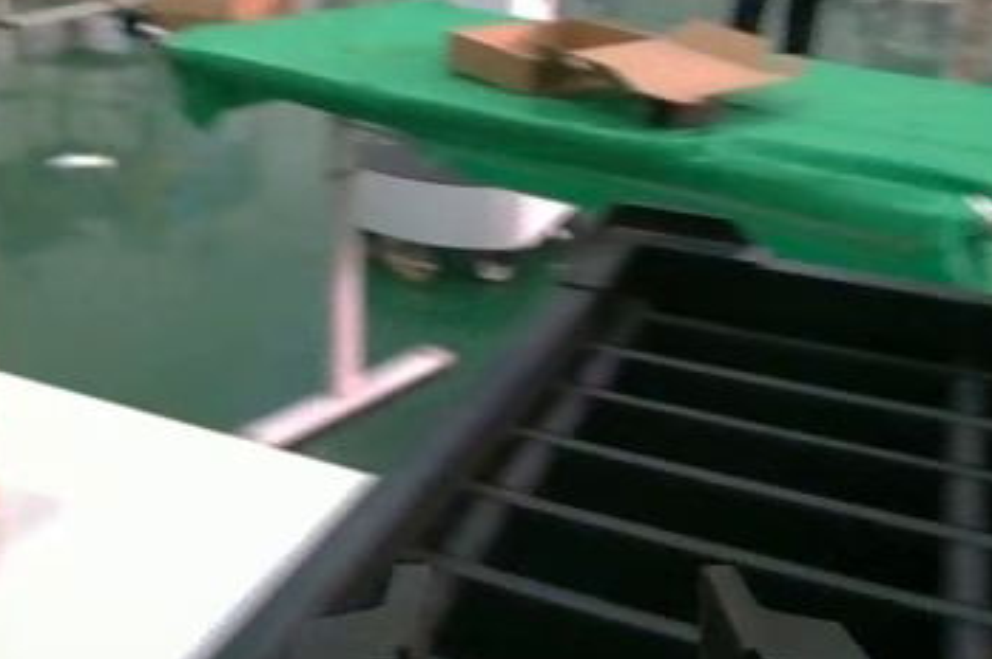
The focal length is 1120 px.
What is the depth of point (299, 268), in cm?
265.4
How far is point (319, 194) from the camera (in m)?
3.155
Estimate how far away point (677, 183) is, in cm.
115.7
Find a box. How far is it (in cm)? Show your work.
Pixel: (683, 69)
Edge pixels: (449, 62), (799, 70)
Size in the image = √((799 - 449)² + (70 - 62)²) = 350 px
Real size ≈ 44.7 cm
Distance from the camera = focal length · real size / size in the image = 1120 · 44.7 / 350 = 143.0 cm
